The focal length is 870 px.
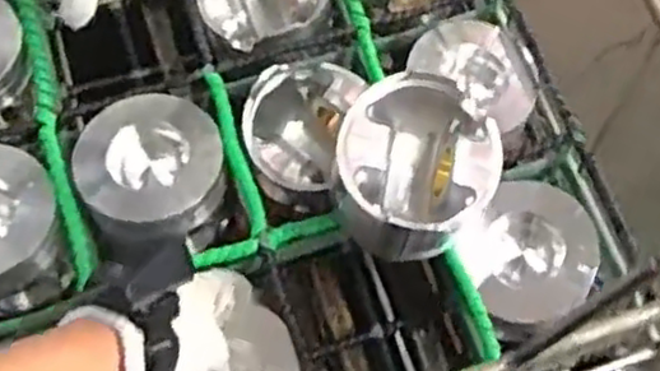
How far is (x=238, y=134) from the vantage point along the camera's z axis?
698 mm

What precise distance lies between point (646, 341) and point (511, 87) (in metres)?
0.24

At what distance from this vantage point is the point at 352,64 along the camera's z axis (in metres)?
0.76

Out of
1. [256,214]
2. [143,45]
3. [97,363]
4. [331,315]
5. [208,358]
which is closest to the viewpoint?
[97,363]

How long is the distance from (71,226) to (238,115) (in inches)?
5.93

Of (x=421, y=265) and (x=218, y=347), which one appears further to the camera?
(x=421, y=265)

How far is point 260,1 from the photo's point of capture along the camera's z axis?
809mm

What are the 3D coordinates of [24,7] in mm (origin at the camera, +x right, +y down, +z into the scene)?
(-249, -147, 740)

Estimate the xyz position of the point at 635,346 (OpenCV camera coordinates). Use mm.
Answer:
(258, 136, 716)

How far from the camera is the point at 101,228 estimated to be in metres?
0.70

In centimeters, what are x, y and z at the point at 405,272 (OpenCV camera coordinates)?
(6.5, 7.3, 73.6)

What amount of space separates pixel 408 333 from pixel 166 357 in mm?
239

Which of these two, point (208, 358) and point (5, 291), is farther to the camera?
point (5, 291)

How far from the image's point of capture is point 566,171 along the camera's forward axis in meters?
0.73

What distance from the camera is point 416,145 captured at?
2.086 ft

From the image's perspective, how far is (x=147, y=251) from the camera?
0.71m

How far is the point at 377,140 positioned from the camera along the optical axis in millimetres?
591

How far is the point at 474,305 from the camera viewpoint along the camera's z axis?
64.4 centimetres

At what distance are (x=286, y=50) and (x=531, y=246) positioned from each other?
26.1 cm

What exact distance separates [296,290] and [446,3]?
286 millimetres

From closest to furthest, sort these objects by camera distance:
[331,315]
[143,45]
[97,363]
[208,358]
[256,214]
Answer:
[97,363] → [208,358] → [256,214] → [331,315] → [143,45]

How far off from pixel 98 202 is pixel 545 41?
4.174 ft
